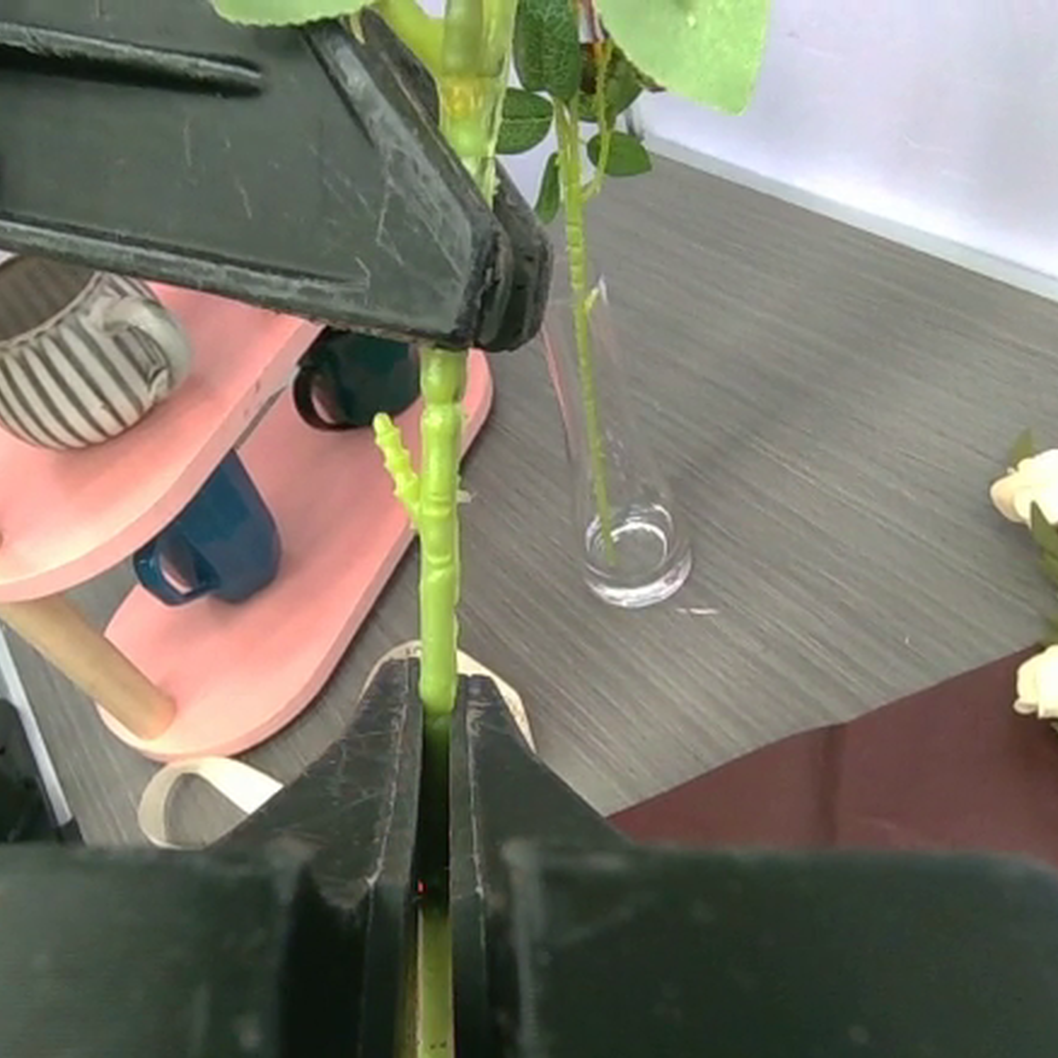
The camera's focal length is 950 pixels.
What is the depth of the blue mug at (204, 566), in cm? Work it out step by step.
Physical size ≈ 8.6 cm
Edge pixels: (170, 604), (263, 503)
Apparent size = √((263 - 170)² + (604 - 503)²) = 137 px
Depth = focal length × physical size / apparent size = 950 × 8.6 / 137 = 59.6 cm
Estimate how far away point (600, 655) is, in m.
0.55
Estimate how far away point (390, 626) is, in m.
0.61
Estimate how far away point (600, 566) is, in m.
0.57
